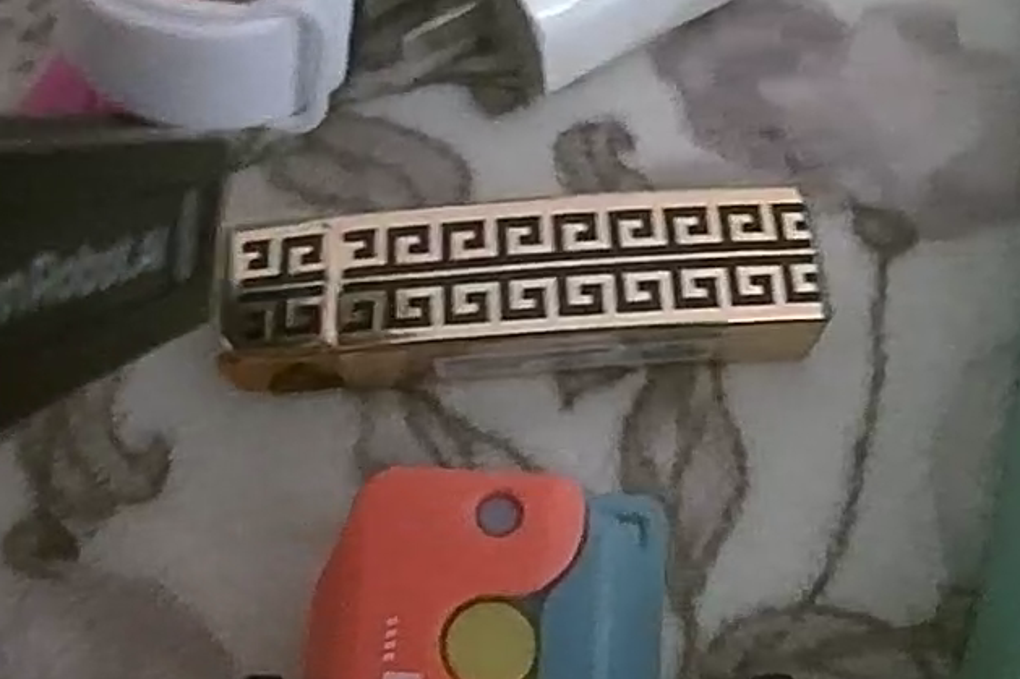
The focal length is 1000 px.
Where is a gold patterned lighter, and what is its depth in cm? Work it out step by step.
Position in the image: (579, 277)
Edges: (516, 199), (527, 370)
Size in the image = sqrt((527 - 516)**2 + (370 - 199)**2) = 171 px
Real size ~ 2.2 cm
Depth = focal length * real size / size in the image = 1000 * 2.2 / 171 = 12.9 cm
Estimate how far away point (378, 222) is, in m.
0.13
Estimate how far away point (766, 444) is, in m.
0.13
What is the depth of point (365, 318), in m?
0.12
